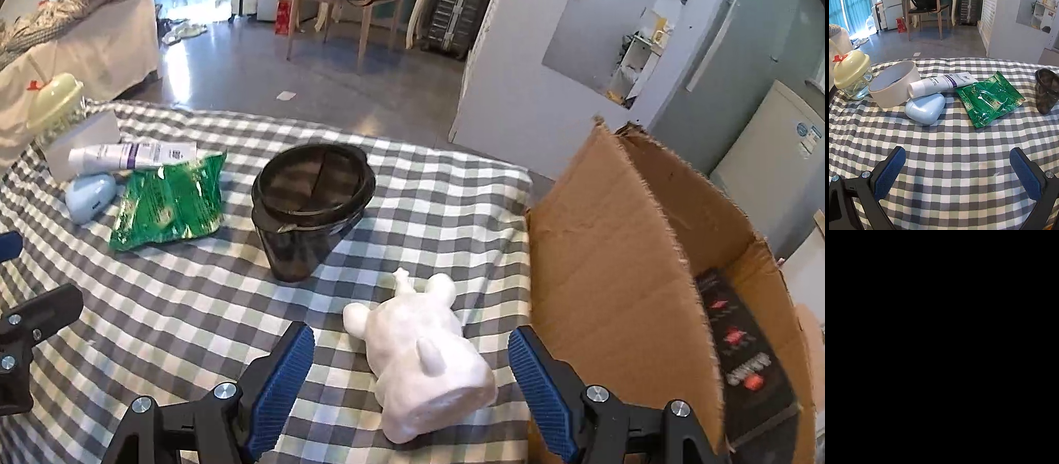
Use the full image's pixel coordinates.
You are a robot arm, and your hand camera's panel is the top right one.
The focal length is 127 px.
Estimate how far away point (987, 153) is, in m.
0.141
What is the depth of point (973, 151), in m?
0.142
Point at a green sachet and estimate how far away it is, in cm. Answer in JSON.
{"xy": [989, 98], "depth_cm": 17.3}
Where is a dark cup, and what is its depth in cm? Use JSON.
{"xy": [1048, 92], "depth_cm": 14.7}
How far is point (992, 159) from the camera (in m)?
0.136
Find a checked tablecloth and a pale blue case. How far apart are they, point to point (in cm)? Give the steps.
Checked tablecloth: at (954, 156), depth ≈ 13.8 cm
Pale blue case: at (925, 109), depth ≈ 15.3 cm
Difference across the image ≈ 6.5 cm
Depth difference = 15.3 - 13.8 = 1.5 cm
Total distance = √(difference across the image² + depth difference²) = √(6.5² + 1.5²) = 6.7 cm
